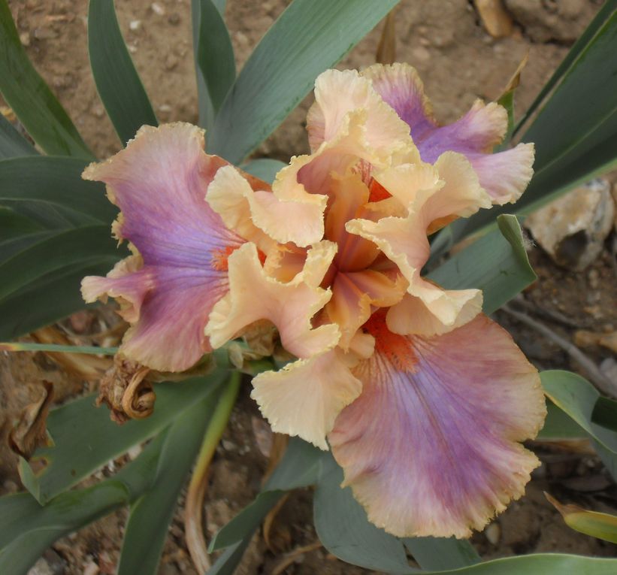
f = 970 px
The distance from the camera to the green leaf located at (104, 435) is 11.9 in.
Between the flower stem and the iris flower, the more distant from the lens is the flower stem.
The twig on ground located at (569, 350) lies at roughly 15.1 in from the camera.
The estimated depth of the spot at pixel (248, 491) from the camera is 14.5 in.
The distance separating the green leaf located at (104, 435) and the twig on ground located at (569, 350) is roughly 7.3 in.
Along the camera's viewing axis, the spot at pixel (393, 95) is 11.1 in out.
